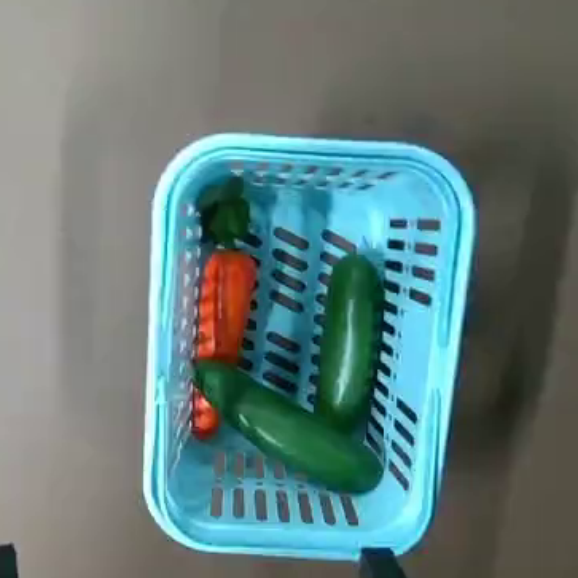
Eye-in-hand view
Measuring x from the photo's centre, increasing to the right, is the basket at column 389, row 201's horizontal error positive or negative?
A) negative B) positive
B
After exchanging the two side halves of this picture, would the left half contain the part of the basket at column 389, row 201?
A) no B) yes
B
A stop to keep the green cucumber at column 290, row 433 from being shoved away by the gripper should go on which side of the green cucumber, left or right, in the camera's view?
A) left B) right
B
